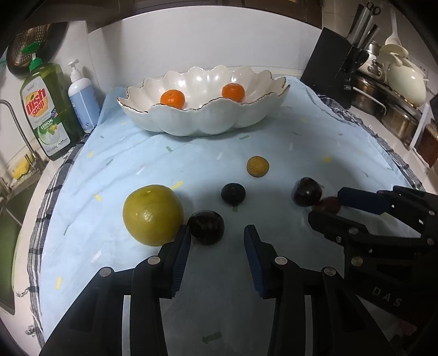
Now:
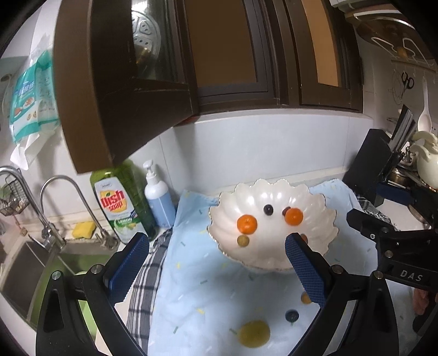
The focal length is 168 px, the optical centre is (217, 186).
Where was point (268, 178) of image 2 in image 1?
[204, 68]
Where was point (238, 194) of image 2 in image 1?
[167, 79]
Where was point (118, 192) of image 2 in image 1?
[40, 91]
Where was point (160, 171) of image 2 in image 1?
[88, 73]
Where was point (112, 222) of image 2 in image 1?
[36, 130]
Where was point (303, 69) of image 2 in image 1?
out of view
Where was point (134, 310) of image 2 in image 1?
[40, 220]
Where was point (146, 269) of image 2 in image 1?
[59, 169]
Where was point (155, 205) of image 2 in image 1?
[77, 102]
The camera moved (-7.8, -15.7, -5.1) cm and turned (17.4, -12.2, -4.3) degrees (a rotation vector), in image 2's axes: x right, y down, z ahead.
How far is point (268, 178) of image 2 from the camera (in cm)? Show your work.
Match in image 1: (204, 68)
Lens distortion: too large to triangulate
Depth by eye ~ 47.0 cm
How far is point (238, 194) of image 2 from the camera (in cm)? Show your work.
Match in image 1: (167, 79)
Lens distortion: too large to triangulate
Depth by eye ~ 43.6 cm
